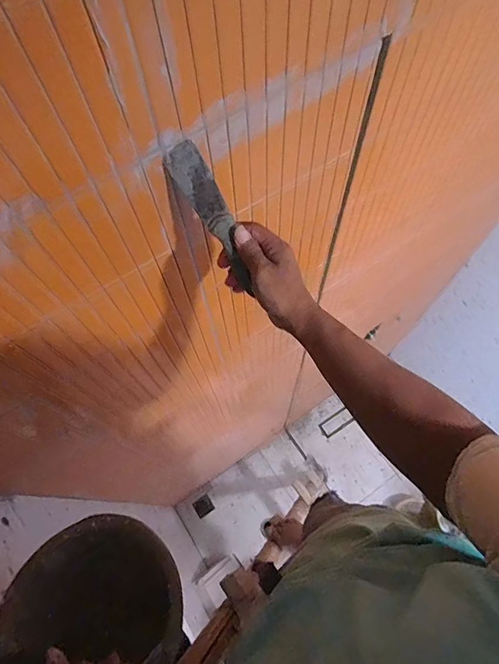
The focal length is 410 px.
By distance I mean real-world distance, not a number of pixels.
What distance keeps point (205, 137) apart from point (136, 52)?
116 mm

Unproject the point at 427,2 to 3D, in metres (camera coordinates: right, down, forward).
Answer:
(0.204, -0.379, 0.475)

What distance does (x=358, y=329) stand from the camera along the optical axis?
206.1cm

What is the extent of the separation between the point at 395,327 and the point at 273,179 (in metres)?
1.664

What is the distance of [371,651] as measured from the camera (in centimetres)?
26.2

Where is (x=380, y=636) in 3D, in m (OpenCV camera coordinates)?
(0.084, 0.197, 0.266)

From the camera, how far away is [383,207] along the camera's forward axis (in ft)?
5.453

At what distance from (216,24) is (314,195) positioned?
0.347m

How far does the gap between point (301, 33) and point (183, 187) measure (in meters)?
0.190

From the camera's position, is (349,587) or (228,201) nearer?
(349,587)

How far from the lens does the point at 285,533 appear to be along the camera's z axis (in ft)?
4.211

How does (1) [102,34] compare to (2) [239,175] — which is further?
(2) [239,175]

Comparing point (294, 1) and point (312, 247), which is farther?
point (312, 247)

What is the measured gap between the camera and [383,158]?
1288 mm

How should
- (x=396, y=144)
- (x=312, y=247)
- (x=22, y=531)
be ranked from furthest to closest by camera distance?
(x=396, y=144) → (x=22, y=531) → (x=312, y=247)

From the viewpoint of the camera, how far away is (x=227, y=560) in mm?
2421

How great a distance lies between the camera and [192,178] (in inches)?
17.60

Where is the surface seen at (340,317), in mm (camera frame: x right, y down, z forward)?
(450, -74, 2044)

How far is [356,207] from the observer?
1.542 metres

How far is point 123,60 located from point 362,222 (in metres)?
1.471

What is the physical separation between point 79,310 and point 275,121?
34.4 centimetres

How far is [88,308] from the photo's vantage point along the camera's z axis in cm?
55.8

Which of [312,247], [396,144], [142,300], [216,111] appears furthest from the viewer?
[396,144]
